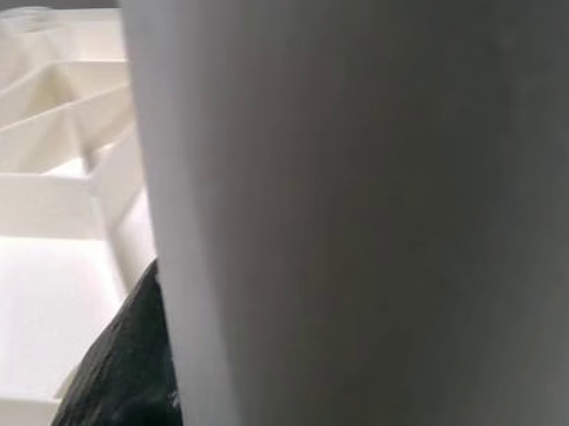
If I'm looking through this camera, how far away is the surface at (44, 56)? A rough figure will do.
Approximately 357mm.

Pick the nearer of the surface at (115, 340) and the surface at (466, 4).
The surface at (466, 4).

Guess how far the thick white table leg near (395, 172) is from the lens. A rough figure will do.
Approximately 47mm.

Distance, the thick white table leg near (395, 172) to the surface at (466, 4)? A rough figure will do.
Approximately 14mm.

